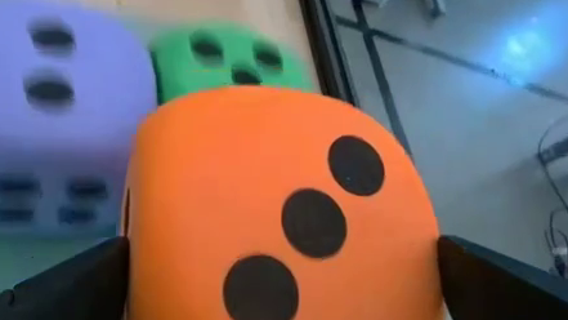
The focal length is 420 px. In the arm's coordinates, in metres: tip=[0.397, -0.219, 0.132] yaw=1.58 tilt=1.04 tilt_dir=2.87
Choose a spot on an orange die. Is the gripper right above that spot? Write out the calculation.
Orange die: at (284, 314)
Spot straight below the gripper: (282, 255)
Gap right in the image ≈ -0.007 m
Gap up in the image ≈ -0.020 m
Image right, in the arm's axes = (cos(yaw), sin(yaw)) = (cos(1.58), sin(1.58)) = (-0.009, 1.000)
Image up, in the arm's axes = (-sin(yaw), cos(yaw)) = (-1.000, -0.009)
Move = gap right × image right + gap up × image up = -0.007 × (-0.009, 1.000) + (-0.020) × (-1.000, -0.009) = (0.020, -0.007) m
Goal = tip + move = (0.397, -0.219) + (0.020, -0.007) = (0.417, -0.226) m
Distance to move = √(0.020² + (-0.007)²) = 0.021 m
Lined up (within 0.02 m)? 0.021 ≥ 0.02, so no
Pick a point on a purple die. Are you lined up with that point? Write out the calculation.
Purple die: at (40, 102)
Spot straight below the gripper: (282, 255)
Gap right in the image ≈ -0.072 m
Gap up in the image ≈ 0.062 m
Image right, in the arm's axes = (cos(yaw), sin(yaw)) = (cos(1.58), sin(1.58)) = (-0.009, 1.000)
Image up, in the arm's axes = (-sin(yaw), cos(yaw)) = (-1.000, -0.009)
Move = gap right × image right + gap up × image up = -0.072 × (-0.009, 1.000) + 0.062 × (-1.000, -0.009) = (-0.061, -0.073) m
Goal = tip + move = (0.397, -0.219) + (-0.061, -0.073) = (0.336, -0.292) m
Distance to move = √((-0.061)² + (-0.073)²) = 0.095 m
Lined up (within 0.02 m)? 0.095 ≥ 0.02, so no
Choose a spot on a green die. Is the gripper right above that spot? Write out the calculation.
Green die: at (209, 56)
Spot straight below the gripper: (282, 255)
Gap right in the image ≈ -0.013 m
Gap up in the image ≈ 0.112 m
Image right, in the arm's axes = (cos(yaw), sin(yaw)) = (cos(1.58), sin(1.58)) = (-0.009, 1.000)
Image up, in the arm's axes = (-sin(yaw), cos(yaw)) = (-1.000, -0.009)
Move = gap right × image right + gap up × image up = -0.013 × (-0.009, 1.000) + 0.112 × (-1.000, -0.009) = (-0.112, -0.014) m
Goal = tip + move = (0.397, -0.219) + (-0.112, -0.014) = (0.285, -0.233) m
Distance to move = √((-0.112)² + (-0.014)²) = 0.113 m
Lined up (within 0.02 m)? 0.113 ≥ 0.02, so no
